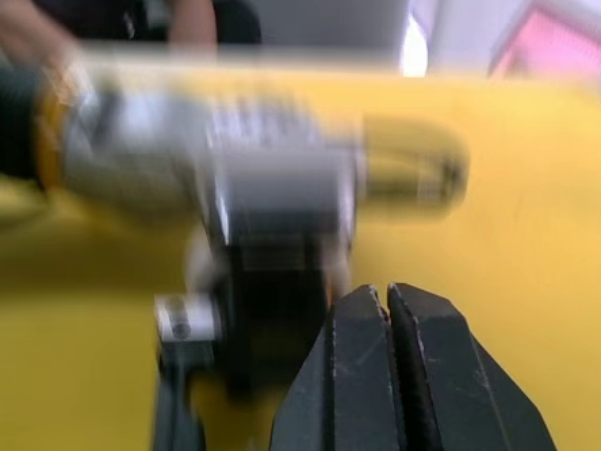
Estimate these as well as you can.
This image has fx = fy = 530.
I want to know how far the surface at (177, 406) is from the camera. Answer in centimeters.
17.5 centimeters
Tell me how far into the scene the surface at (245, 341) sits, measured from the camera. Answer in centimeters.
17.9 centimeters
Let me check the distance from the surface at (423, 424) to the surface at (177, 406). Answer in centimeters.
13.0 centimeters
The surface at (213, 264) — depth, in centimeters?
18.5 centimeters
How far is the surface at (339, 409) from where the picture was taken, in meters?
0.061 meters
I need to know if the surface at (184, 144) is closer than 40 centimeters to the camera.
Yes
